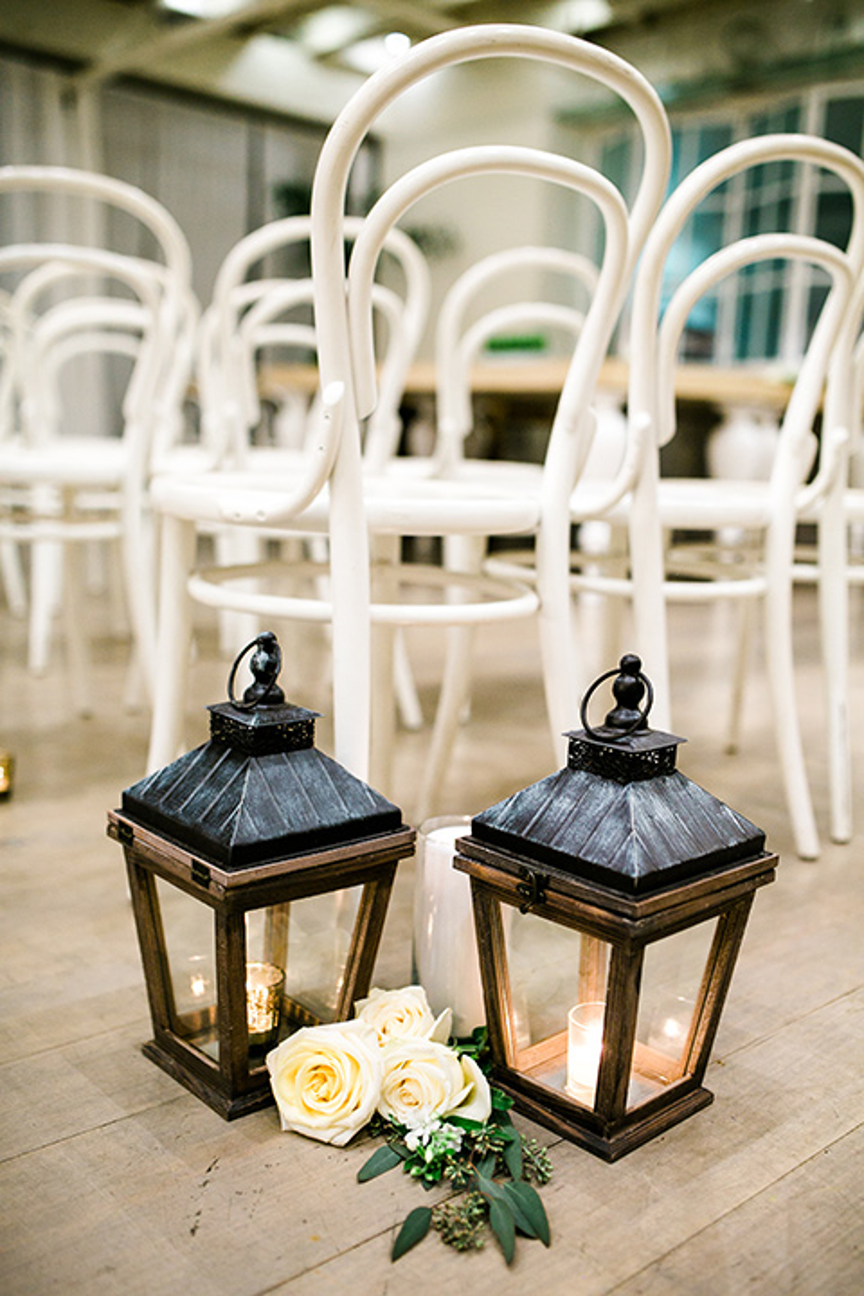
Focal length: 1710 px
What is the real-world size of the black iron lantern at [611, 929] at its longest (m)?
0.4 m
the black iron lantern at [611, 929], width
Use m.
0.2 m
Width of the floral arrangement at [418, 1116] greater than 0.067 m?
yes
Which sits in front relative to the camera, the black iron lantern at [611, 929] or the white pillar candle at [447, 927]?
the black iron lantern
